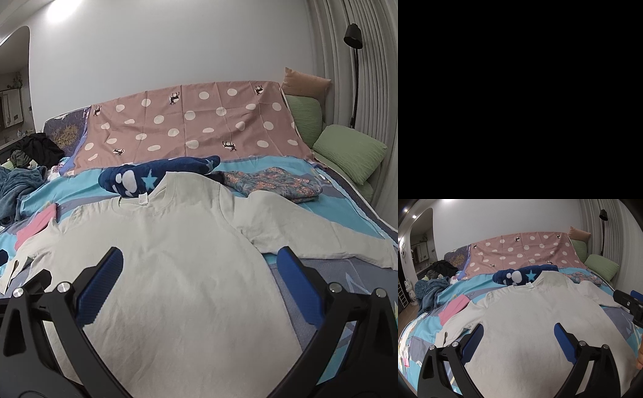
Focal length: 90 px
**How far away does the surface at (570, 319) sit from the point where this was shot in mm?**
248 millimeters.

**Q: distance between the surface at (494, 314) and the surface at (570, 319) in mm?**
Just about 238 millimeters.

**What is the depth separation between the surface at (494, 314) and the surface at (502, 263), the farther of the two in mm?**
About 616 millimeters further away.

